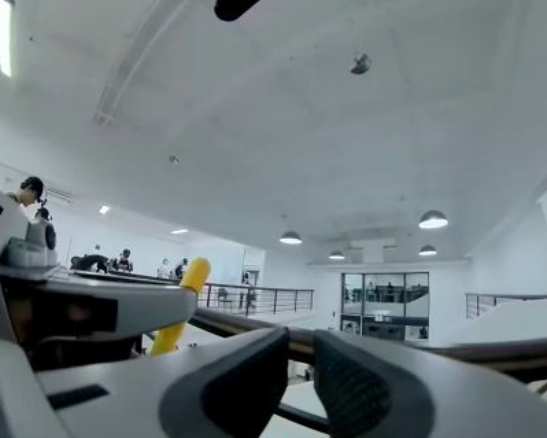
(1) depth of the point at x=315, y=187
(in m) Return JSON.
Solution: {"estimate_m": 3.89}
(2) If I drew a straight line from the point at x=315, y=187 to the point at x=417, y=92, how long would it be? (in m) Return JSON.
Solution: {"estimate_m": 2.36}
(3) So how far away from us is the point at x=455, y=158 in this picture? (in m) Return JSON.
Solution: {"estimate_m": 2.46}
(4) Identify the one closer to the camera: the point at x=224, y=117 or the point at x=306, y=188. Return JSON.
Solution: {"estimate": "point at x=224, y=117"}
